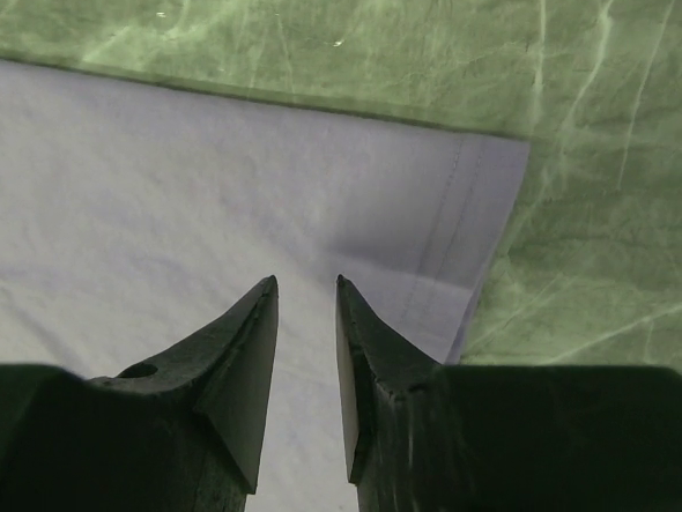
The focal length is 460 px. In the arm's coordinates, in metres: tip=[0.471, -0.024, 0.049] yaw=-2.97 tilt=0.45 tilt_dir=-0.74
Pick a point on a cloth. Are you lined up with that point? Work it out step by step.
Cloth: pixel (116, 210)
Where the gripper would land: (331, 241)
Error right in the picture ≈ -0.098 m
Error up in the picture ≈ 0.000 m
Picture right, in the arm's axes = (cos(yaw), sin(yaw)) = (cos(-2.97), sin(-2.97)) = (-0.985, -0.171)
Picture up, in the arm's axes = (-sin(yaw), cos(yaw)) = (0.171, -0.985)
Move = error right × picture right + error up × picture up = -0.098 × (-0.985, -0.171) + 0.000 × (0.171, -0.985) = (0.097, 0.017) m
Goal = tip + move = (0.471, -0.024) + (0.097, 0.017) = (0.568, -0.007) m
Length of the move = √(0.097² + 0.017²) = 0.098 m
Lined up (within 0.02 m)? 0.098 ≥ 0.02, so no
